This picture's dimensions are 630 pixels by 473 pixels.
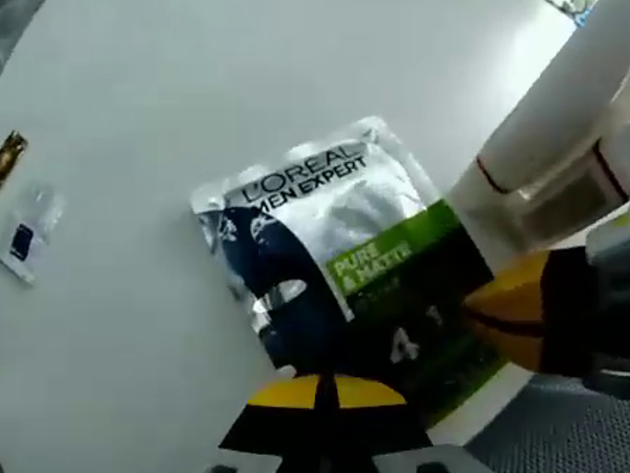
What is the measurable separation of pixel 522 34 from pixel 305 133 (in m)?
0.388

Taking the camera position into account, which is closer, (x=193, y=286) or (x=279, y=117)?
(x=193, y=286)

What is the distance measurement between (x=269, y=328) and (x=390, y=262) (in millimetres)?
63

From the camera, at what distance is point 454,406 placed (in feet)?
0.375

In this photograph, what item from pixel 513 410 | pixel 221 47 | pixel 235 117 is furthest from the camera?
pixel 221 47

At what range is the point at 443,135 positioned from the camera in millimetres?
172

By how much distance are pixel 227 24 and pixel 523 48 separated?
0.346m

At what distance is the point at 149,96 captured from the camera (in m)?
0.173

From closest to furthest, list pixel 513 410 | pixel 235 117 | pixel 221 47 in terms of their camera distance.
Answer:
pixel 513 410
pixel 235 117
pixel 221 47

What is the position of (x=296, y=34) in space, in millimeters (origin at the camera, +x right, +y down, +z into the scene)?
(-16, -165, 204)

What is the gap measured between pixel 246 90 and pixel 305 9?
0.134m

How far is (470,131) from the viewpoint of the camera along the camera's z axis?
0.578ft

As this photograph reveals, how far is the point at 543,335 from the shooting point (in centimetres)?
8.8

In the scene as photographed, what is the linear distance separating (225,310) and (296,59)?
0.575ft

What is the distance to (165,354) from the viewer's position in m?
0.118

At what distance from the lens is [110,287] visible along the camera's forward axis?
0.414ft

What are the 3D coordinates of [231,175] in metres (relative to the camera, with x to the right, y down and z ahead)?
(-0.044, -0.032, 0.152)

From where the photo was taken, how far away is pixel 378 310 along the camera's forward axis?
128 mm

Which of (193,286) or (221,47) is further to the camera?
(221,47)

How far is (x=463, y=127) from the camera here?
177 millimetres

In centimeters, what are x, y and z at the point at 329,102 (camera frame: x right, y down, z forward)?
(0.9, -8.4, 17.5)

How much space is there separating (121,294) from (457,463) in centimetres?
15.3

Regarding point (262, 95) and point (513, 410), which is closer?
point (513, 410)
